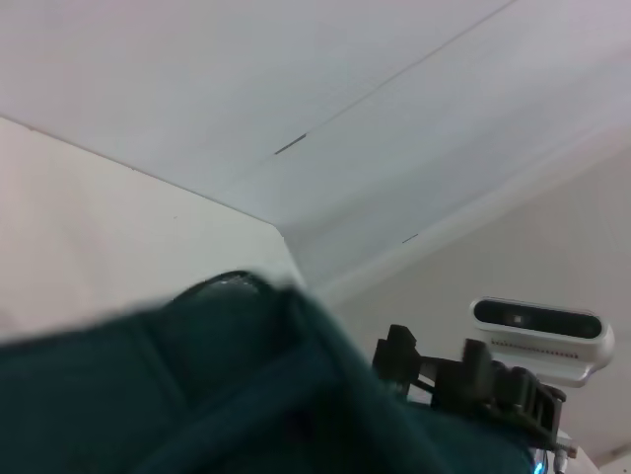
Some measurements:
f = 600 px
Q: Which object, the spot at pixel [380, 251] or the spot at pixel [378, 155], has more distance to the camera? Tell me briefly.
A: The spot at pixel [380, 251] is further away.
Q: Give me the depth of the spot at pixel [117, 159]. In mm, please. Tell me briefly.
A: About 562 mm from the camera.
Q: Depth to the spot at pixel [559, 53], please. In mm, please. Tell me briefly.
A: Its depth is about 770 mm.
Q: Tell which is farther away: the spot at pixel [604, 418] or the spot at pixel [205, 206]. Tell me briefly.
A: The spot at pixel [604, 418] sits farther back.
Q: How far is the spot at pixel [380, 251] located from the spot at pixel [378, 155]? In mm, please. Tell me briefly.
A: 531 mm
